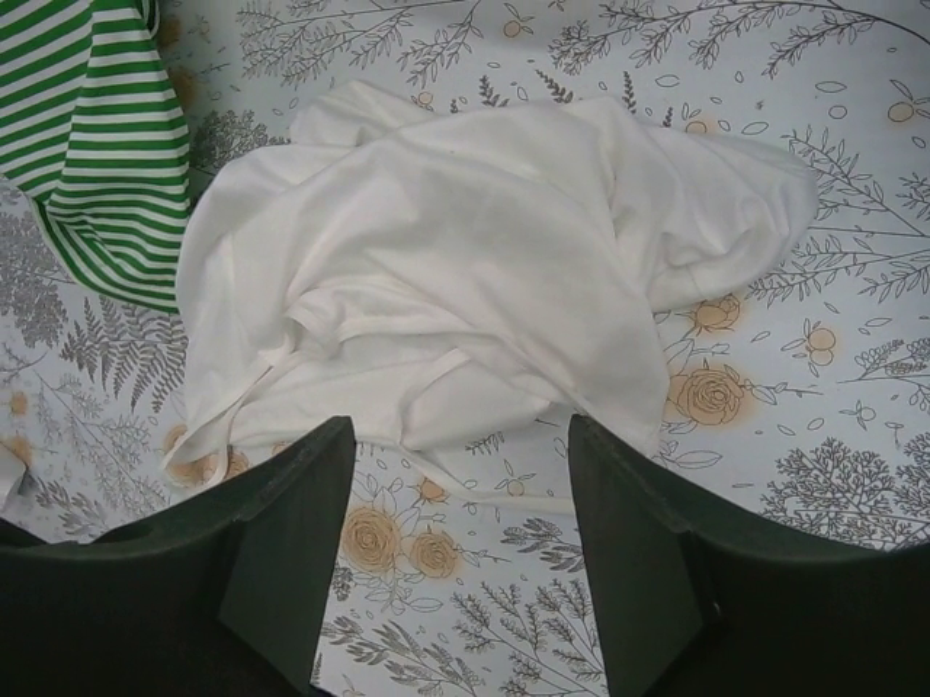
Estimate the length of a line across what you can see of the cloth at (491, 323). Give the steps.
Actual size ≈ 19.7 cm
Endpoints: (480, 500), (505, 108)
Size in the image = √((505 − 480)² + (500 − 108)²) = 393 px
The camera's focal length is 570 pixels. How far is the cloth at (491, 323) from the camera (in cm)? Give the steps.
Distance = focal length × actual size / size in the image = 570 × 19.7 / 393 = 28.6 cm
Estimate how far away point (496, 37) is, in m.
0.29
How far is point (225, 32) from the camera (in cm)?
35.0
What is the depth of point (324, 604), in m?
0.12
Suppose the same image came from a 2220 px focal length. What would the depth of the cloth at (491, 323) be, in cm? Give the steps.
Distance = focal length × actual size / size in the image = 2220 × 19.7 / 393 = 111.3 cm
